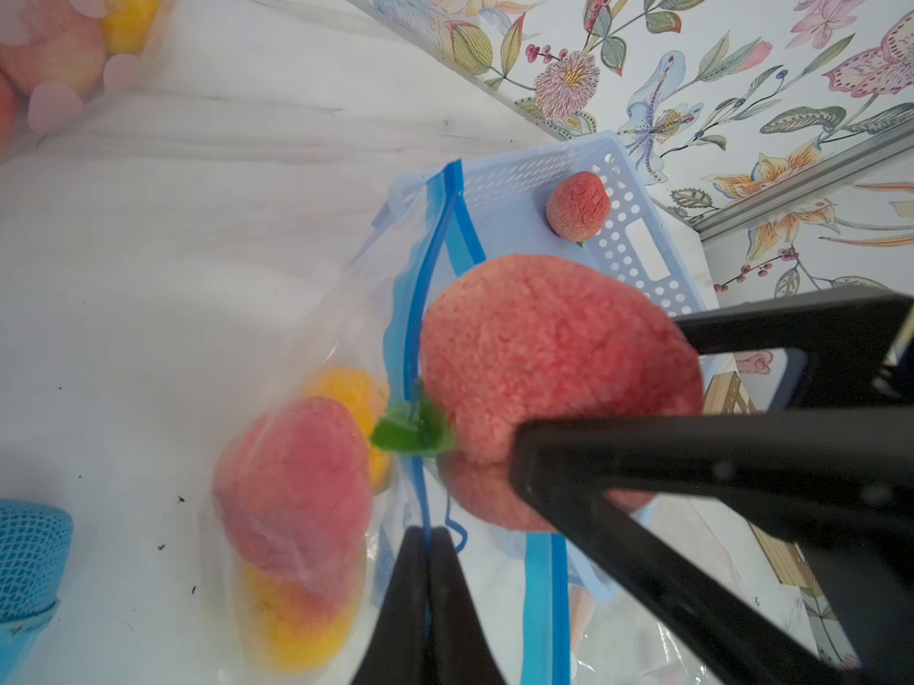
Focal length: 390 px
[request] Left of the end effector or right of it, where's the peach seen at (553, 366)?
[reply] Right
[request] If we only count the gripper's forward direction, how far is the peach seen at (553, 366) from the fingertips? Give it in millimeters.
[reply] 16 mm
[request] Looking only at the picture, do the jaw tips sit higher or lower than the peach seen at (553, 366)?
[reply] Lower
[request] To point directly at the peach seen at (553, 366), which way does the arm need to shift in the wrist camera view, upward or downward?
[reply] Up
